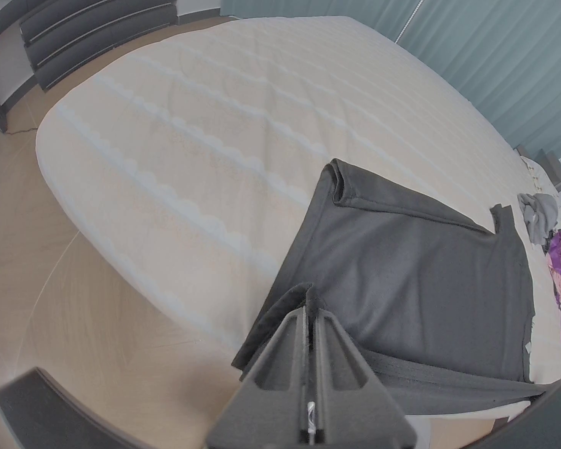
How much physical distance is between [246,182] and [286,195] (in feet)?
0.145

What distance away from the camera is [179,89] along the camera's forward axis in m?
0.233

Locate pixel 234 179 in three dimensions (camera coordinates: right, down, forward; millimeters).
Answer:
(-48, -45, 198)

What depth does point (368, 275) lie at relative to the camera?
184mm

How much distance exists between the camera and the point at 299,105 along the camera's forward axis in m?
0.266

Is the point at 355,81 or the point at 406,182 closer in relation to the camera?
the point at 406,182

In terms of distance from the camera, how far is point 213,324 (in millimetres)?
157

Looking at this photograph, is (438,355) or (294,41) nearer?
(438,355)

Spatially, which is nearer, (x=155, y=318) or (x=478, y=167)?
(x=478, y=167)

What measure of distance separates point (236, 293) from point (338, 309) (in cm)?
9.1

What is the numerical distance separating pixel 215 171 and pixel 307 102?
0.615 ft

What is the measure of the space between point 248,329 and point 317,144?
22.2 centimetres

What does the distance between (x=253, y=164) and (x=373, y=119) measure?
0.799 ft

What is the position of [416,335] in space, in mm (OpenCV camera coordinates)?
(143, 125, 168)

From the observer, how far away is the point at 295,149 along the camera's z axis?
0.757ft

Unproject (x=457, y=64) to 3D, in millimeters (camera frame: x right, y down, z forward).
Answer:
(1164, -1097, 746)

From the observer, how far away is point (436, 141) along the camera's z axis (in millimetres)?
333

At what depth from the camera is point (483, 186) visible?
323 mm

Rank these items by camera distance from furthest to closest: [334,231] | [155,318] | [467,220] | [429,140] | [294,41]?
[155,318] → [294,41] → [429,140] → [467,220] → [334,231]

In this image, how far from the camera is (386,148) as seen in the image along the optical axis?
27.3cm

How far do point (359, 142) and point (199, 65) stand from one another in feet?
0.965

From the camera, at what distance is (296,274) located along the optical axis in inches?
6.80

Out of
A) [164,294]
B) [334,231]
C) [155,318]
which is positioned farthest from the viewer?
[155,318]
